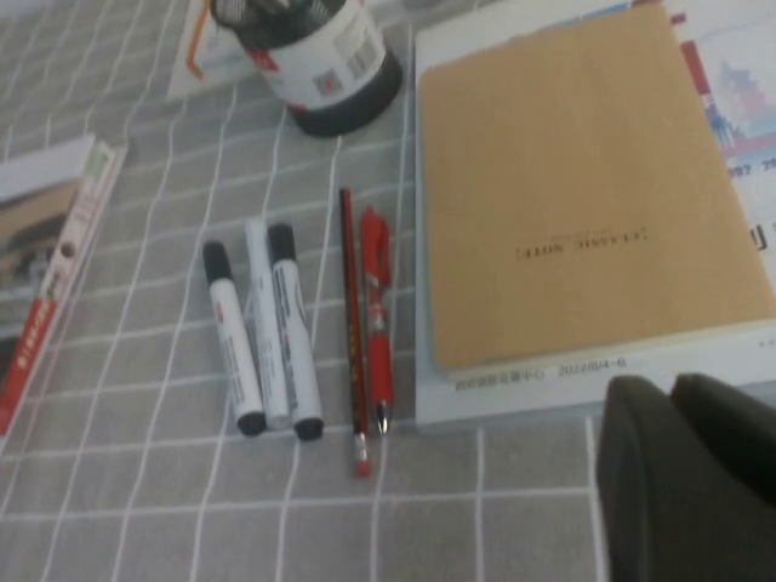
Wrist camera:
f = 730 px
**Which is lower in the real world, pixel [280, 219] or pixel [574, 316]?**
Pixel [280, 219].

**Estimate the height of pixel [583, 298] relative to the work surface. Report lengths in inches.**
About 1.0 in.

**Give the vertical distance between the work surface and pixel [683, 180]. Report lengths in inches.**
About 0.8 in.

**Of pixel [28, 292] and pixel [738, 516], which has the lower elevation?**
Pixel [28, 292].

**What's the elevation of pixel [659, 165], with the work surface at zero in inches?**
About 0.9 in.

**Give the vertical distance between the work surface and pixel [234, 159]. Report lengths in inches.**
About 0.0 in.

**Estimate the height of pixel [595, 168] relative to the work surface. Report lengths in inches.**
About 1.0 in.

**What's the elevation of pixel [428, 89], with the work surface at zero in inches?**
About 1.1 in.

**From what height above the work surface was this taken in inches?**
About 12.0 in.

